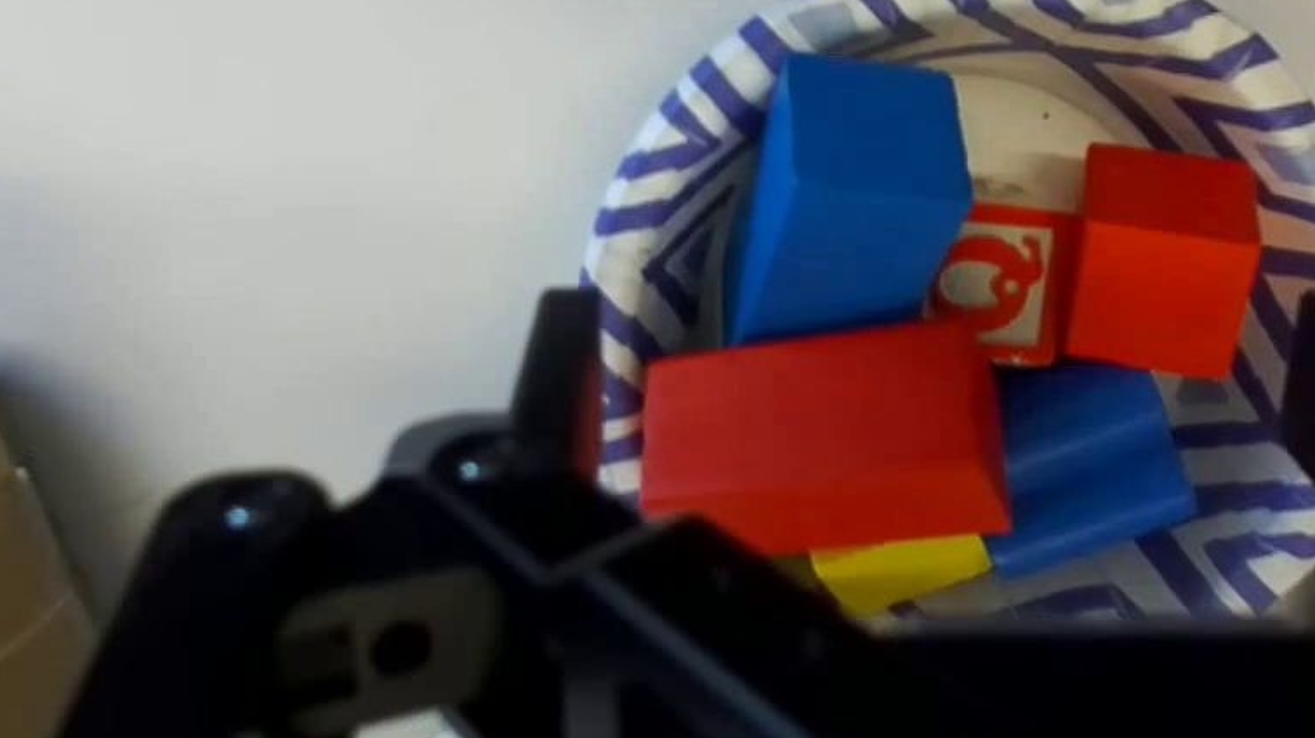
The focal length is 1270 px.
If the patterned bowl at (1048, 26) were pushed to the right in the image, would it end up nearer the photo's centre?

No

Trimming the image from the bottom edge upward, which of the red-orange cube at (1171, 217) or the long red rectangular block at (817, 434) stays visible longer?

The red-orange cube

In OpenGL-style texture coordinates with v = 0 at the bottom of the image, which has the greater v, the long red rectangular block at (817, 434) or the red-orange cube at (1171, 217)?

The red-orange cube

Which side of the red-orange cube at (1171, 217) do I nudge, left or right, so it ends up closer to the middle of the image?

Right

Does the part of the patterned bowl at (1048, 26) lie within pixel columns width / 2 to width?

Yes

